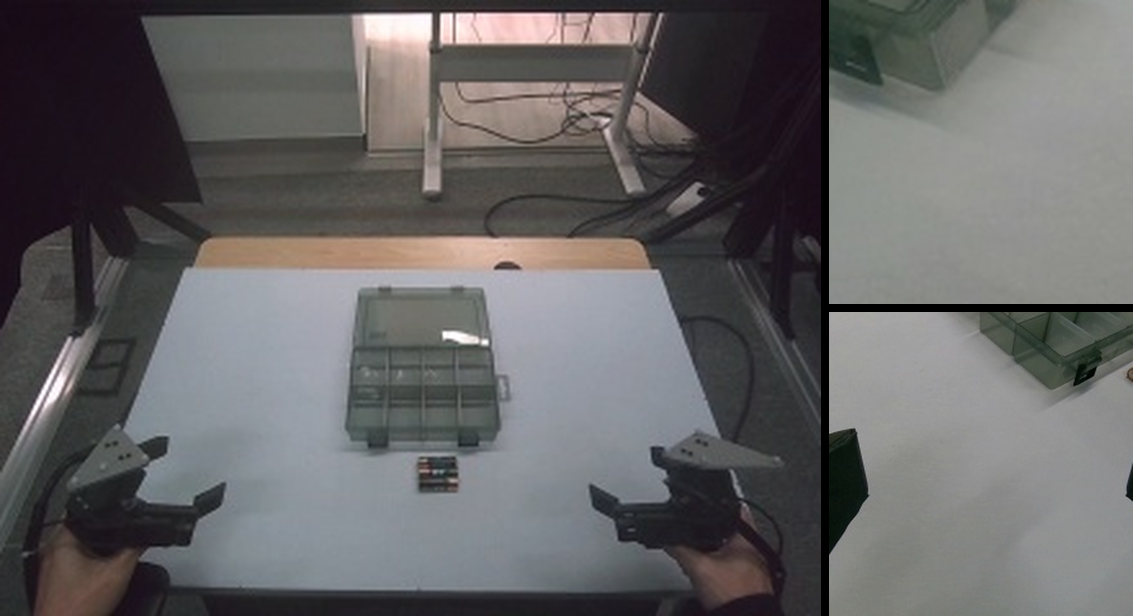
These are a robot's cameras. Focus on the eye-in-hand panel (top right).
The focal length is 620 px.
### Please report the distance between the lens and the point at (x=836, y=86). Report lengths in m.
0.277

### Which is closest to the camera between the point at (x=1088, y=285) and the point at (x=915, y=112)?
point at (x=1088, y=285)

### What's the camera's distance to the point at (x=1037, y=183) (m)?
0.226

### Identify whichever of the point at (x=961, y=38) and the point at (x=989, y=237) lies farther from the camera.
point at (x=961, y=38)

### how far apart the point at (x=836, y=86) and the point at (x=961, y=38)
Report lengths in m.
0.062

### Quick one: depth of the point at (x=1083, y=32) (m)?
0.272

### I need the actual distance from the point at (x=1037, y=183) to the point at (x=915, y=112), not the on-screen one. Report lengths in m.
0.063

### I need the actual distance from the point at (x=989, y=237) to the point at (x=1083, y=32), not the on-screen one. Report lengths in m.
0.108

